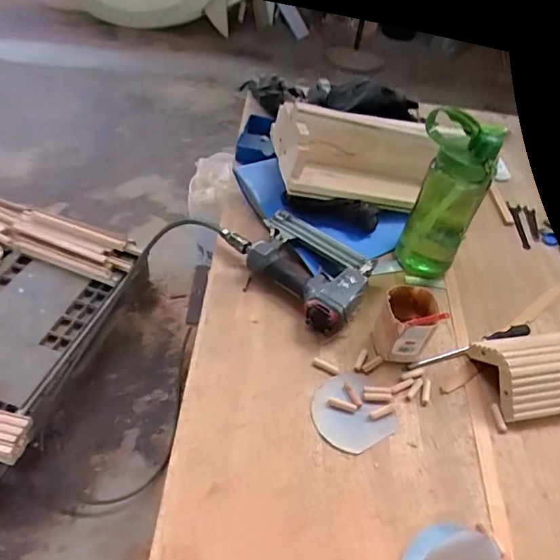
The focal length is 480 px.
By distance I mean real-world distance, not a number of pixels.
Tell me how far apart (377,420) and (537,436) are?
0.227m

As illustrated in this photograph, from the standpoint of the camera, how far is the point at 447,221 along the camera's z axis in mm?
823

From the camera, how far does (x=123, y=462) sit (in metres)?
1.336

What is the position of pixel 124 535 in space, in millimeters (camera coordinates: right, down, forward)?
(-388, 639, 1198)

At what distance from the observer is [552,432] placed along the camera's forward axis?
0.677 meters

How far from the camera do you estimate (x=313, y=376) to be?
0.699 meters

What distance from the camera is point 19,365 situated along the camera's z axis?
4.320 ft

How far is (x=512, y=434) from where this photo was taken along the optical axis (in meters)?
0.669

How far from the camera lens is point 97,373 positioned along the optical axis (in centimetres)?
150.8

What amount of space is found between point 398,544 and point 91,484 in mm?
1005

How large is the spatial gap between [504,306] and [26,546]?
122.6 cm

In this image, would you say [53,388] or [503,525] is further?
[53,388]

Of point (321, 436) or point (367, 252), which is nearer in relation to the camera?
point (321, 436)

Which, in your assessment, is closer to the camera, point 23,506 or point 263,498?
point 263,498

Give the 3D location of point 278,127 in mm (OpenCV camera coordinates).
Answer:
(-4, -329, 1034)

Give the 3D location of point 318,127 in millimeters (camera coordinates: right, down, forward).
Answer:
(74, -293, 925)

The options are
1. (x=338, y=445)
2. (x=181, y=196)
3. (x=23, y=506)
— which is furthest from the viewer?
(x=181, y=196)

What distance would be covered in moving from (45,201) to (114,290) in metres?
0.851

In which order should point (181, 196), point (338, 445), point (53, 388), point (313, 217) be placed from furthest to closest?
1. point (181, 196)
2. point (53, 388)
3. point (313, 217)
4. point (338, 445)

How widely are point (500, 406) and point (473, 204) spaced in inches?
12.41

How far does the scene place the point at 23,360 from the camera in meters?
1.325

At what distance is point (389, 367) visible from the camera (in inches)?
28.44

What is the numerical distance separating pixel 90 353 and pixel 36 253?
0.363m
